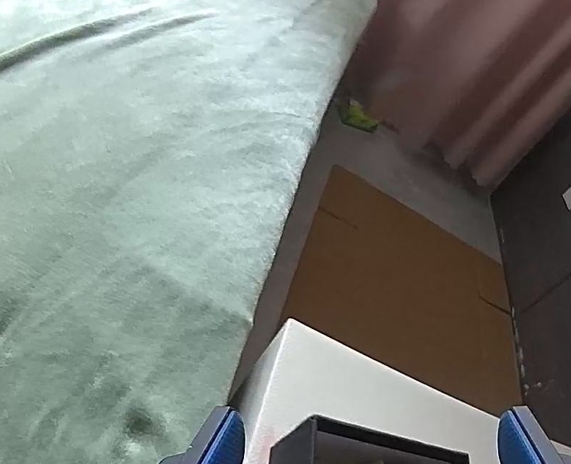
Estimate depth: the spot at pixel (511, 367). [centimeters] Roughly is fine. That's 105 cm.
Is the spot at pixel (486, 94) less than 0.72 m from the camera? Nope
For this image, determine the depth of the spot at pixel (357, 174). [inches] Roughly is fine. Roughly 53 in from the viewpoint.
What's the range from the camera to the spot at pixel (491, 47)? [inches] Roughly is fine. Around 49 in.
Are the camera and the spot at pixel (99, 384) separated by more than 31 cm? Nope
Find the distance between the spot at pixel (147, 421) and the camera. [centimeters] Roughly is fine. Estimated at 22 cm.
